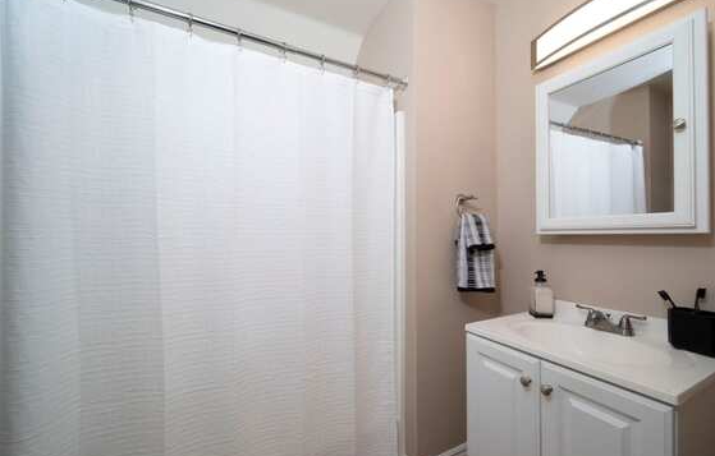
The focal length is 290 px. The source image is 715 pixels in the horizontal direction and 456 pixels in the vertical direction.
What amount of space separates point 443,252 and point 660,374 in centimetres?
76

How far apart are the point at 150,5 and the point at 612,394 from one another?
65.1 inches

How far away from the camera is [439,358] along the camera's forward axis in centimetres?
126

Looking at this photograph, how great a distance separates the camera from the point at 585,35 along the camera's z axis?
41.0 inches

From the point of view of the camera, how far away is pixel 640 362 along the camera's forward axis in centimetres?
82

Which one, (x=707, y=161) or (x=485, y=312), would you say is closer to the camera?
(x=707, y=161)

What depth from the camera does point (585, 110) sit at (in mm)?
1078

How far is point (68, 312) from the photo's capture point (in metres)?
0.85

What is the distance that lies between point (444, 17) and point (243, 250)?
1.32m

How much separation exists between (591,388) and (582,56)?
1.19 metres

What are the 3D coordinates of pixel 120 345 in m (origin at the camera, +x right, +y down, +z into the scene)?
(-0.69, 0.34, 0.90)

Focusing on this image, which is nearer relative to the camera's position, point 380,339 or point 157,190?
point 157,190

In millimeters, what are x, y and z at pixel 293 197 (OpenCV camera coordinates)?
(-231, -113, 1098)

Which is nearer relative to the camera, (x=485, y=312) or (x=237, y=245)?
(x=237, y=245)

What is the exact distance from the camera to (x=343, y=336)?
3.84ft

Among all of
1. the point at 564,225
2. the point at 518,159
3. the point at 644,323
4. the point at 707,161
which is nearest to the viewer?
the point at 707,161

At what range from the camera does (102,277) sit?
0.88 meters

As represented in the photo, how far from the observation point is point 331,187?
117cm

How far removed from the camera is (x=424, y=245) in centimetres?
124

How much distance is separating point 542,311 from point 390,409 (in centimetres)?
76

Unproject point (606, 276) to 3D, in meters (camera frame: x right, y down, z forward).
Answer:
(0.92, 0.18, 1.02)

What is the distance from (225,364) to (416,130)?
44.5 inches

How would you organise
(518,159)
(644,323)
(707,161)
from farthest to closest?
(518,159)
(644,323)
(707,161)
